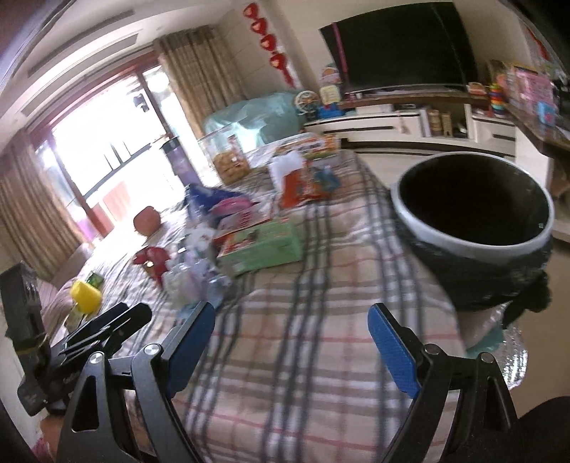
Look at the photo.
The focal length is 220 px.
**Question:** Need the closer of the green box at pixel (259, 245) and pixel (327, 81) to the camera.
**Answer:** The green box at pixel (259, 245)

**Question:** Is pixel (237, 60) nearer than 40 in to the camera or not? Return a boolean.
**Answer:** False

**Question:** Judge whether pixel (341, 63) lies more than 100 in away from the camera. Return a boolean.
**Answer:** False

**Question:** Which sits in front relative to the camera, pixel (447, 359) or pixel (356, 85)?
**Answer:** Pixel (447, 359)

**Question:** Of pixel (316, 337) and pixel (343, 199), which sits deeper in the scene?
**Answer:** Pixel (343, 199)

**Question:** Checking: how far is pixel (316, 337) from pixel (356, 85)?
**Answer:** About 77.2 in

